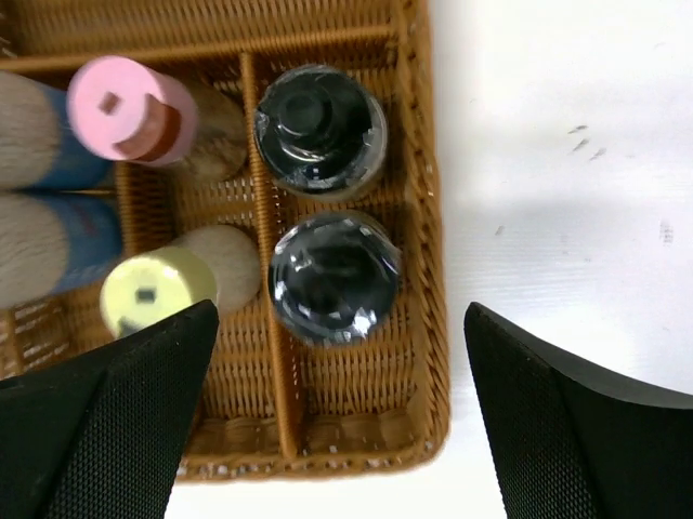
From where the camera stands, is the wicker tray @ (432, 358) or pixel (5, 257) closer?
pixel (5, 257)

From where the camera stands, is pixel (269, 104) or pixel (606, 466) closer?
pixel (606, 466)

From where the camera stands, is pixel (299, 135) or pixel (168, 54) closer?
pixel (299, 135)

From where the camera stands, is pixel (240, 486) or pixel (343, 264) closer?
pixel (343, 264)

